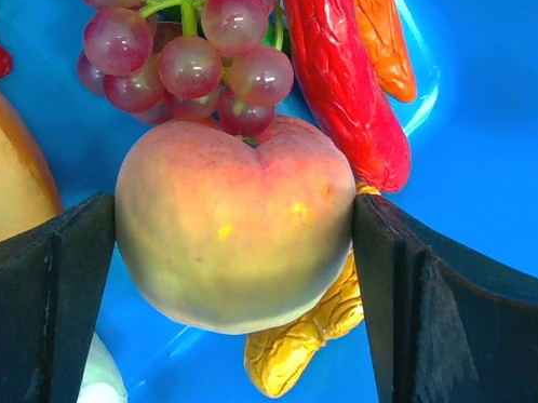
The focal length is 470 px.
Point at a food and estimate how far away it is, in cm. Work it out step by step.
Location: (232, 213)
Edge pixels: (232, 136), (240, 332)
Span in pixels = √((240 - 232)² + (332 - 136)²) = 196 px
Actual span ≈ 5.4 cm
Distance = focal length × actual span / span in pixels = 470 × 5.4 / 196 = 12.9 cm
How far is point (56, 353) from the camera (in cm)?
8.5
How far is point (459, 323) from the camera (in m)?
0.063
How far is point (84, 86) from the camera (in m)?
0.155
